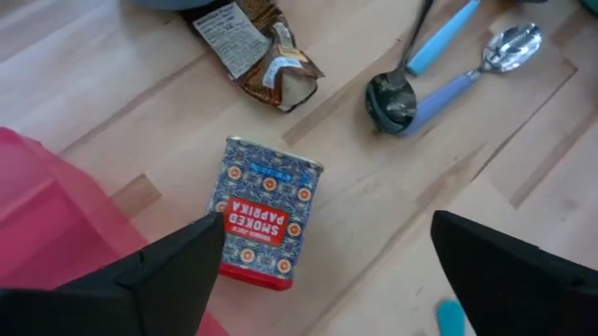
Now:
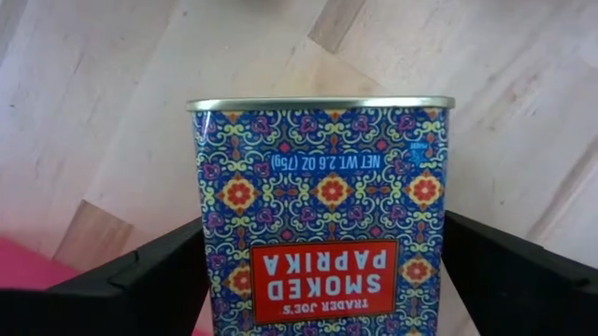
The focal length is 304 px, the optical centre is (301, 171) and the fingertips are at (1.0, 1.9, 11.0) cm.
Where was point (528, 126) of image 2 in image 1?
[372, 206]
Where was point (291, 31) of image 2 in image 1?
[275, 132]
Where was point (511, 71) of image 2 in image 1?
[367, 179]
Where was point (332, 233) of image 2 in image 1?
[264, 201]
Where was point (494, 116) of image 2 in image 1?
[357, 198]
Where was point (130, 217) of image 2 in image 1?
[162, 191]
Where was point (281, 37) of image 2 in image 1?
[269, 132]
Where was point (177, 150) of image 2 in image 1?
[202, 164]
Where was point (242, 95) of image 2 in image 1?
[249, 139]
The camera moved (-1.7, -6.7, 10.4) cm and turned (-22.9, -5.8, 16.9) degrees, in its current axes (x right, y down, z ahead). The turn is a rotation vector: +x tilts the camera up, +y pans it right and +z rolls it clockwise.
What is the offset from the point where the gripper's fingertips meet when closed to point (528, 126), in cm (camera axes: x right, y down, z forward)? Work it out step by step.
Same point in image 1: (372, 206)
Lens distortion: small
With the camera's turn undone = (372, 206) rotated by (22.9, 5.8, -16.9) degrees = (399, 53)
Disparity in x = 399 − 528 = -129 px
Pixels from centre = 399 − 301 = 98 px
Depth = (focal length × move right − pixels from centre × move ahead) ÷ disparity = (304 × (-1.7) − 98 × 10.4) ÷ (-129) = (-516.8 − 1019.2) ÷ (-129) = -1536 ÷ (-129) = 11.9 cm
Right of the camera = (x − centre x) × depth ÷ focal length = (528 − 301) × 11.9 ÷ 304 = 8.9 cm
Down from the camera = (y − centre y) × depth ÷ focal length = (126 − 171) × 11.9 ÷ 304 = -1.8 cm
Offset = (right, down, depth) − fingertips = (8.9, -1.8, 11.9) − (1.0, 1.9, 11.0) = (7.9, -3.7, 0.9) cm
Would closing now pinch that exact spot? no
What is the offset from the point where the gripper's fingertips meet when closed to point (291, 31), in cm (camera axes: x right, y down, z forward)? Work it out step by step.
Same point in image 1: (275, 132)
Lens distortion: small
With the camera's turn undone = (275, 132) rotated by (22.9, 5.8, -16.9) degrees = (273, 3)
Disparity in y = 3 − 31 = -28 px
Pixels from centre = 3 − 171 = -168 px
Depth = (focal length × move down − pixels from centre × move ahead) ÷ disparity = (304 × (-6.7) − (-168) × 10.4) ÷ (-28) = (-2036.8 − (-1747.2)) ÷ (-28) = -289.6 ÷ (-28) = 10.3 cm
Right of the camera = (x − centre x) × depth ÷ focal length = (291 − 301) × 10.3 ÷ 304 = -0.3 cm
Down from the camera = (y − centre y) × depth ÷ focal length = (31 − 171) × 10.3 ÷ 304 = -4.7 cm
Offset = (right, down, depth) − fingertips = (-0.3, -4.7, 10.3) − (1.0, 1.9, 11.0) = (-1.3, -6.6, -0.7) cm
Would closing now pinch that exact spot? no
